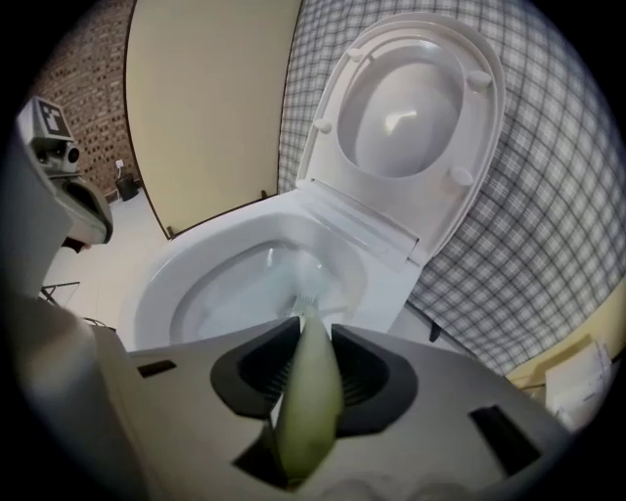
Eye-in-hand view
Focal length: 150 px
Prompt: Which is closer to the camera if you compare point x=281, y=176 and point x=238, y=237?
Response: point x=238, y=237

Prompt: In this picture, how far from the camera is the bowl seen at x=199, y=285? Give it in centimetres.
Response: approximately 26.8 centimeters

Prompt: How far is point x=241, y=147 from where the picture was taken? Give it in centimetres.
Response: approximately 76.9 centimeters

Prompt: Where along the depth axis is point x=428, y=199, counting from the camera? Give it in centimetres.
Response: approximately 21.4 centimeters

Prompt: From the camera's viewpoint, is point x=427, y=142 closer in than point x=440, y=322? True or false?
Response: true

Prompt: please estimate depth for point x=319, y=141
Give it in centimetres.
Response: approximately 31.6 centimeters

